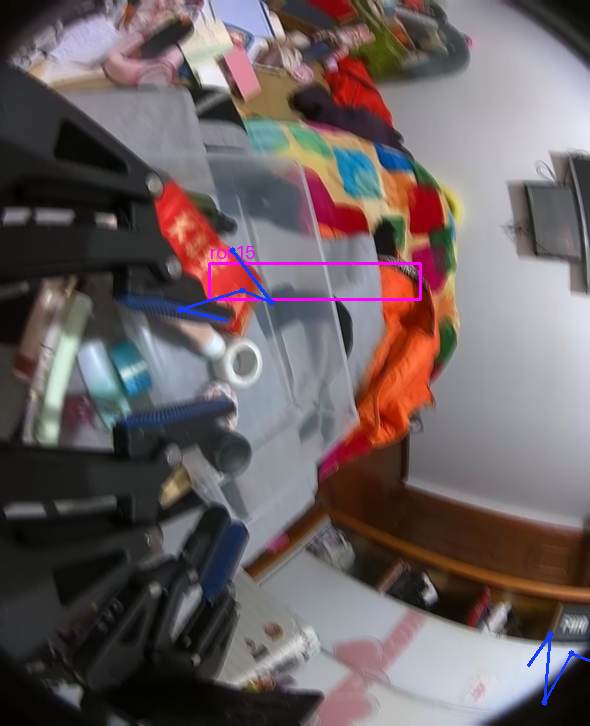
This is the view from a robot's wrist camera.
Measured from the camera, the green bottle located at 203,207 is 17 centimeters away.
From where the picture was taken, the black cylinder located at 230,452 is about 15 centimeters away.
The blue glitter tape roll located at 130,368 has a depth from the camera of 15 centimeters.
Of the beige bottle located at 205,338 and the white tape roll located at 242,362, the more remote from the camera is the white tape roll.
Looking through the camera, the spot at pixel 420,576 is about 103 centimeters away.
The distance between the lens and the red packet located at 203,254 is 17 centimeters.
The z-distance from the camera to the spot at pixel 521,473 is 144 centimeters.
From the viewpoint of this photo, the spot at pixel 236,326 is 22 centimeters away.
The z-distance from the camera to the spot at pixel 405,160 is 57 centimeters.
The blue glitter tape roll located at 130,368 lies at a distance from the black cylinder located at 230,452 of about 8 centimeters.
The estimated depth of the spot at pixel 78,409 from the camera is 15 centimeters.
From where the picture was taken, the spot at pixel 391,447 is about 214 centimeters away.
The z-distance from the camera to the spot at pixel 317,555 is 126 centimeters.
